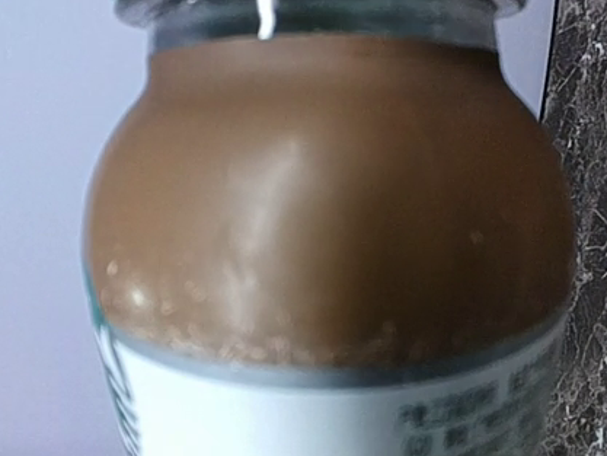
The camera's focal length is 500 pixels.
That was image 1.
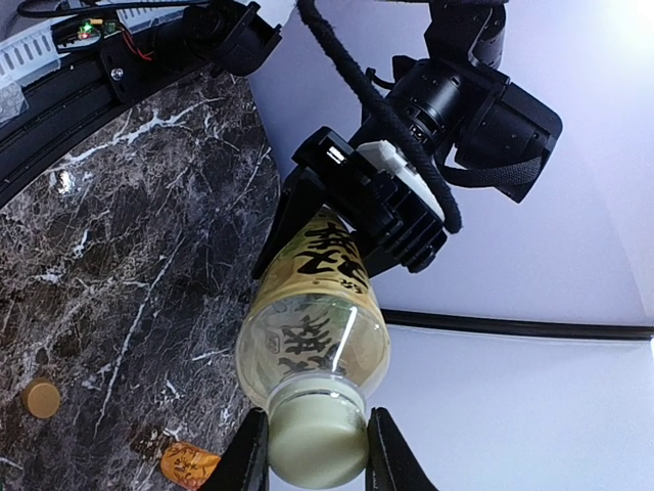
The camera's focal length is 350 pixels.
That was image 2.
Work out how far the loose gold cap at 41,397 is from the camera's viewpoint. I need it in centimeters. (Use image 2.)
24.1
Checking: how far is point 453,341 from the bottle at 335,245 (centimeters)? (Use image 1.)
1.5
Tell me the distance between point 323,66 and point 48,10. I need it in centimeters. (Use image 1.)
62.8
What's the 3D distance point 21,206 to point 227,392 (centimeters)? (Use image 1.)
59.5
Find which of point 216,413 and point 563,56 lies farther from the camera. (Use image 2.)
point 216,413
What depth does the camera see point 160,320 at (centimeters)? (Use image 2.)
40.6
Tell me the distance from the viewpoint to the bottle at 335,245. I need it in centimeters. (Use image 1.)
4.3
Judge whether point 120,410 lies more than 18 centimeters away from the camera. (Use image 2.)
Yes.
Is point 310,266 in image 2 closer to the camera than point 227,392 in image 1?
No.
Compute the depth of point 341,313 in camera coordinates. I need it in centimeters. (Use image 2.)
12.6
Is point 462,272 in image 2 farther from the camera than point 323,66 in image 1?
Yes.
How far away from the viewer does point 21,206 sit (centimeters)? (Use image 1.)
53.6
